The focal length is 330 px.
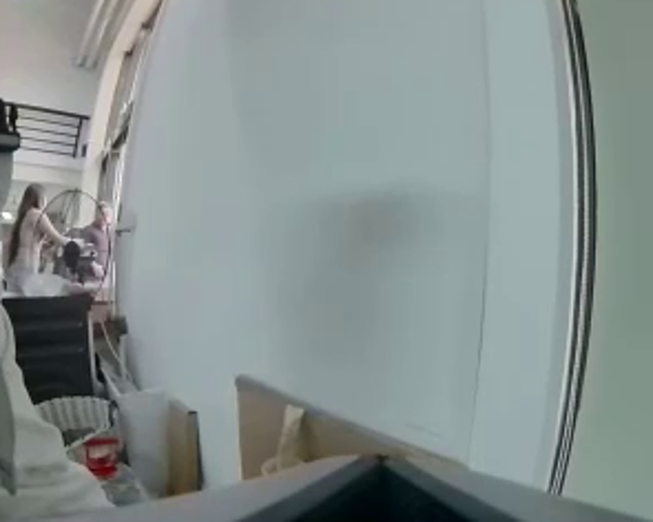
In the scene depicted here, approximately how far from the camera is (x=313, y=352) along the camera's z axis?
0.663 metres

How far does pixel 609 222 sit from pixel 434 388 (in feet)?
1.298

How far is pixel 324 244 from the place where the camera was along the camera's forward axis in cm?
66.3

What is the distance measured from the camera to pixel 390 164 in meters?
0.562

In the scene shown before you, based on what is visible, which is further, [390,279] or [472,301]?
[390,279]

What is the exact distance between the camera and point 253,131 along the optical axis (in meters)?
0.900

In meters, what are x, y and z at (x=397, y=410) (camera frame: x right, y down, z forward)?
(0.111, 0.242, 0.501)

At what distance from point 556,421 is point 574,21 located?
28.11 inches

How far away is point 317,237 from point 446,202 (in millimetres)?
284

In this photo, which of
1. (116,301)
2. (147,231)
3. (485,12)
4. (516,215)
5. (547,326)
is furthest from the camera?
(116,301)

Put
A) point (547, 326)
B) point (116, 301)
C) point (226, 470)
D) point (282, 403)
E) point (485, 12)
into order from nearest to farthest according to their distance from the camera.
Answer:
point (547, 326) → point (485, 12) → point (282, 403) → point (226, 470) → point (116, 301)

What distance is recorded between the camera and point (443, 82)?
0.498 metres

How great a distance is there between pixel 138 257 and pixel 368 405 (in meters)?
1.493

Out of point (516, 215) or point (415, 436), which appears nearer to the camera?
point (516, 215)

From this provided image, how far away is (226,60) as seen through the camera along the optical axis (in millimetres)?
1088

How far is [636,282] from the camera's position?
39.3 cm

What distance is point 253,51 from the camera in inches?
37.86

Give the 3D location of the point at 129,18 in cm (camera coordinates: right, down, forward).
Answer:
(-279.0, -333.8, 391.7)

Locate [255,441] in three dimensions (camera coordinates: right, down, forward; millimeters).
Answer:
(-193, 457, 794)

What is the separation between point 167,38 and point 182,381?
193.8 cm

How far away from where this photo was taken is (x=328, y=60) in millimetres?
712

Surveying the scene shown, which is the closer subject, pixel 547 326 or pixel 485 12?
pixel 547 326

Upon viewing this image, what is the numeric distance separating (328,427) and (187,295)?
29.18 inches
